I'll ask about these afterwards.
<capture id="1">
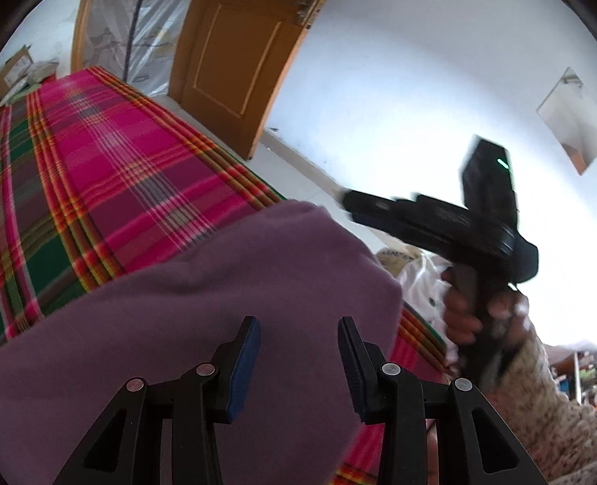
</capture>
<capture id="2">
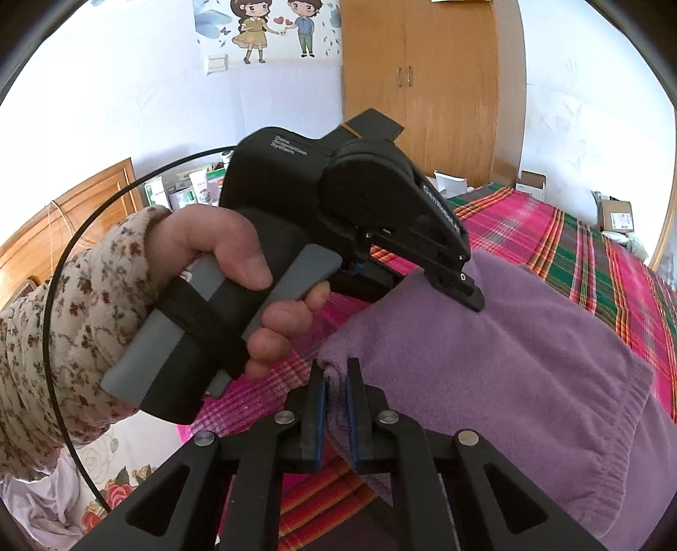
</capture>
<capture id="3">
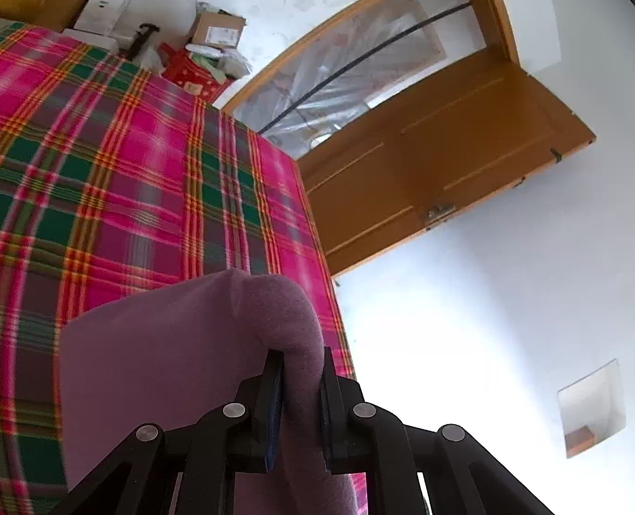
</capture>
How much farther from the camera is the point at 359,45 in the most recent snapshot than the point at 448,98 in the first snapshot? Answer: 0.516 m
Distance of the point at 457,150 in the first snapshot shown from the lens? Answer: ~0.982 m
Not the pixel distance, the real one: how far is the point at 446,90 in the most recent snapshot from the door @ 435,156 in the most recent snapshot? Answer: ~0.588 m
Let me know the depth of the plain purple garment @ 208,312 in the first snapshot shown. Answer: ~0.123 m
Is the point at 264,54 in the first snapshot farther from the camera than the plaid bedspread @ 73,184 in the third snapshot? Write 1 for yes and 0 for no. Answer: 1
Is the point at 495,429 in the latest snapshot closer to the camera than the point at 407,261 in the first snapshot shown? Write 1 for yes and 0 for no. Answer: 0
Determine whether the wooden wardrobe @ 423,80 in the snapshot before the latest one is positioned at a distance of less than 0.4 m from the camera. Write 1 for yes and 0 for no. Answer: 0
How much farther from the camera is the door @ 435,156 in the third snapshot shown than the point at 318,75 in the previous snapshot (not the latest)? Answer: 0.545 m
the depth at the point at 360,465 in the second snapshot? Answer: ~0.060 m
